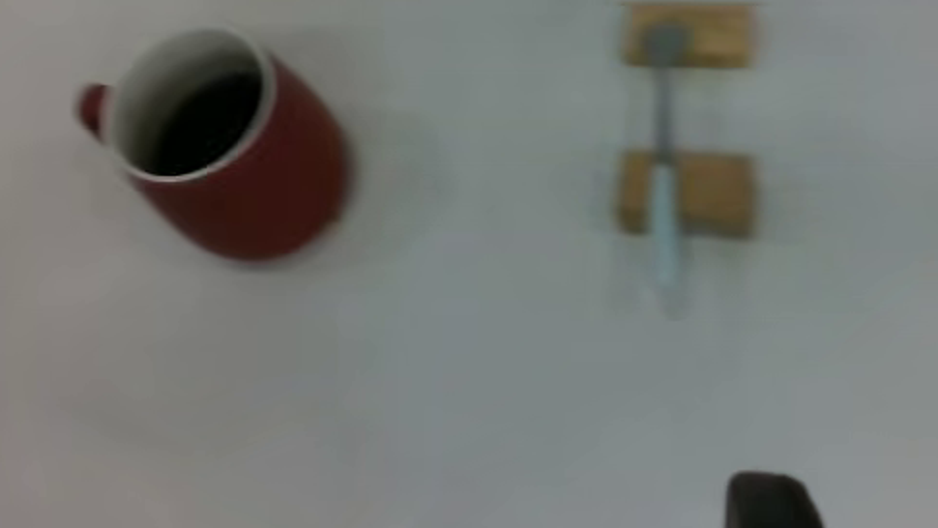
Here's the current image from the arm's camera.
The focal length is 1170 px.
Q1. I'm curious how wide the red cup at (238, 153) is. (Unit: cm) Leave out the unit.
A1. 11.3

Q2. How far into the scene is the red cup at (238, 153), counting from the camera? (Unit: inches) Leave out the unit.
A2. 19.5

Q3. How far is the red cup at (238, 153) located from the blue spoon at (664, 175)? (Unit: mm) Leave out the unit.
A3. 183

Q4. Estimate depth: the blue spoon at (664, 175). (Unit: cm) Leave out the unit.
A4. 51.9

